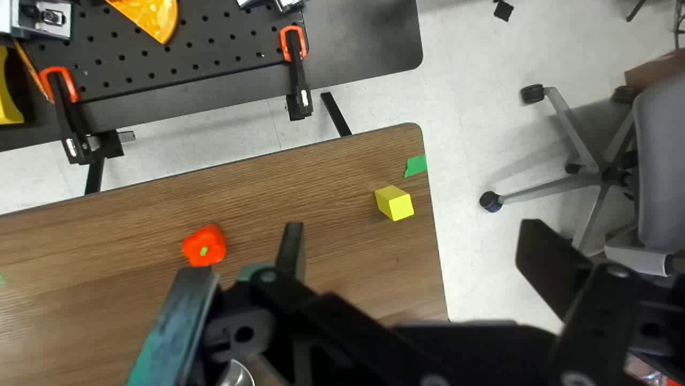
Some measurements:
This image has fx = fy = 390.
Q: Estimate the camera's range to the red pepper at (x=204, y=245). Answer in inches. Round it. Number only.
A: 17
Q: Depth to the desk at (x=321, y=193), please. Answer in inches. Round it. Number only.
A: 21
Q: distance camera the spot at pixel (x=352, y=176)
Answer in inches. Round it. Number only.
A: 21
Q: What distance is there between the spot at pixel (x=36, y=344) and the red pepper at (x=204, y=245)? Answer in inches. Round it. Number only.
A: 11
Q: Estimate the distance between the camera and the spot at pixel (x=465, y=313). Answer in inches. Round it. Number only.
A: 60
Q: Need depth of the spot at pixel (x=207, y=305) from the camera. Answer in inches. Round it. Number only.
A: 4
